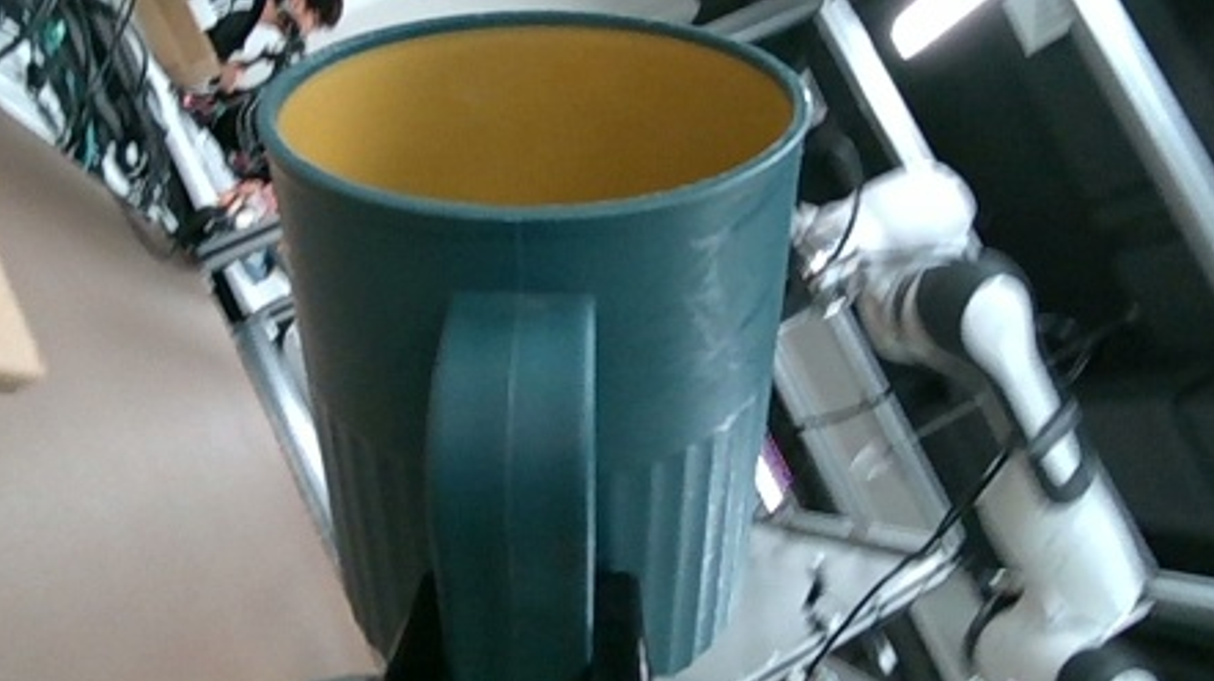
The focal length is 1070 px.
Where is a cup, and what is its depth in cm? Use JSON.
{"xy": [528, 358], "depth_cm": 12.1}
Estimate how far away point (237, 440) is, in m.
1.350
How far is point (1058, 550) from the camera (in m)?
1.117
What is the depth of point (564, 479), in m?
0.115
